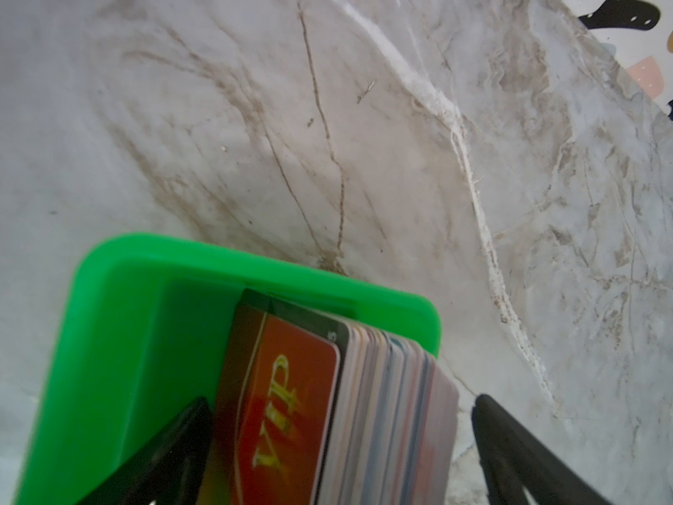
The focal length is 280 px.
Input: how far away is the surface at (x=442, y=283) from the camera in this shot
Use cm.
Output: approximately 14.5 centimeters
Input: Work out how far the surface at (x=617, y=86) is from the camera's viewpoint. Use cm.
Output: approximately 21.3 centimeters
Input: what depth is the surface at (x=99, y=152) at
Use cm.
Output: approximately 9.0 centimeters
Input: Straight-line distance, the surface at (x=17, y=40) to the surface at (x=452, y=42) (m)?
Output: approximately 0.172 meters
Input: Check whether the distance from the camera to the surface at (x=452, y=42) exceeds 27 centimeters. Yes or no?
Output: no
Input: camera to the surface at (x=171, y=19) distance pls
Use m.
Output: approximately 0.098 meters
